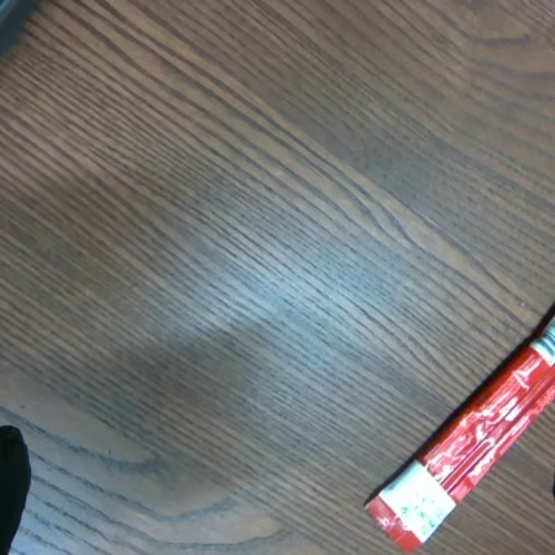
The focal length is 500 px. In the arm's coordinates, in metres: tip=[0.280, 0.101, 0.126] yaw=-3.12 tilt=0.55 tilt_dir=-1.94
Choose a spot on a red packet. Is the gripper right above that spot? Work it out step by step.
Red packet: pixel (415, 501)
Spot straight below the gripper: (214, 367)
Offset right in the picture ≈ 0.095 m
Offset up in the picture ≈ -0.064 m
Picture right, in the arm's axes = (cos(yaw), sin(yaw)) = (cos(-3.12), sin(-3.12)) = (-1.000, -0.022)
Picture up, in the arm's axes = (-sin(yaw), cos(yaw)) = (0.022, -1.000)
Move = offset right × picture right + offset up × picture up = 0.095 × (-1.000, -0.022) + (-0.064) × (0.022, -1.000) = (-0.096, 0.062) m
Goal = tip + move = (0.280, 0.101) + (-0.096, 0.062) = (0.184, 0.163) m
Length of the move = √((-0.096)² + 0.062²) = 0.114 m
Lined up (within 0.02 m)? 0.114 ≥ 0.02, so no
